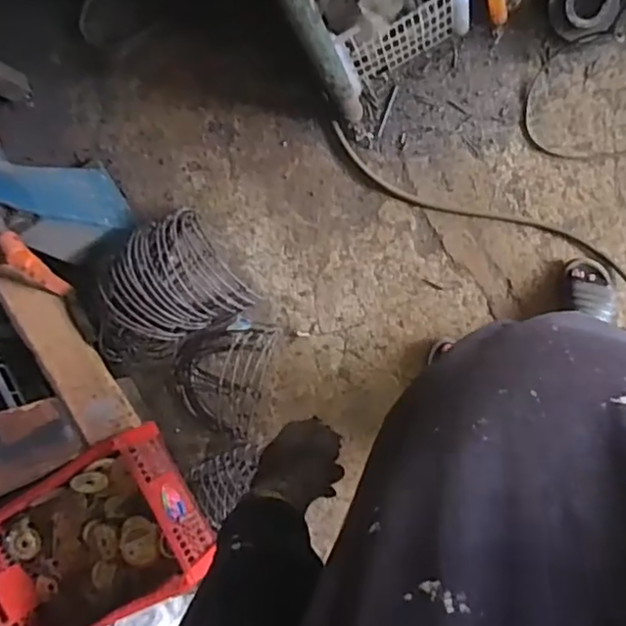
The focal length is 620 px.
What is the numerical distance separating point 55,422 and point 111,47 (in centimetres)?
85.8

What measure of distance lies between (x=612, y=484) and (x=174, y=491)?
1105 mm

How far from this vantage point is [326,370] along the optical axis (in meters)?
1.372

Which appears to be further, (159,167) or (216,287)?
(159,167)

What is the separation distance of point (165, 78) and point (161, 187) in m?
0.245

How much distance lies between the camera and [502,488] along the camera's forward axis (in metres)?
0.282

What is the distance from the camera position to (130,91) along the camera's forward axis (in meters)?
1.468

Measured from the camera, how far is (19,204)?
1171 mm

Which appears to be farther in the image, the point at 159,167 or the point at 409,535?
the point at 159,167

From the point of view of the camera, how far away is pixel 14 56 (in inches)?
58.51

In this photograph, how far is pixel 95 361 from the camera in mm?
1374

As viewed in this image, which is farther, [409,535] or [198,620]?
[198,620]

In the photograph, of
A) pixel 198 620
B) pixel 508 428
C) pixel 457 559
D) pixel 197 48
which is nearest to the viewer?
pixel 457 559

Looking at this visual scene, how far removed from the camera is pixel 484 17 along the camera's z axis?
1260 mm

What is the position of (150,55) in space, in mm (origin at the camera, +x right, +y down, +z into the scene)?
(-363, -584, 1429)

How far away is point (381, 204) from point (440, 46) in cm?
35.3

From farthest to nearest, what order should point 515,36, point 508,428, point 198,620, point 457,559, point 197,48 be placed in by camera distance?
point 197,48
point 515,36
point 198,620
point 508,428
point 457,559

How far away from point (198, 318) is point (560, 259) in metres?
0.773

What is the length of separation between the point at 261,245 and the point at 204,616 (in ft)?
3.353

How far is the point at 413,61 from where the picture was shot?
1.305 metres

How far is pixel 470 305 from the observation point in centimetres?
130.1

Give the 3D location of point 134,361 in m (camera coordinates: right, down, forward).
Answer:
(-0.406, 0.112, 1.469)

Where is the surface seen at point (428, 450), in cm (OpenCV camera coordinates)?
(6.2, 7.2, 32.6)
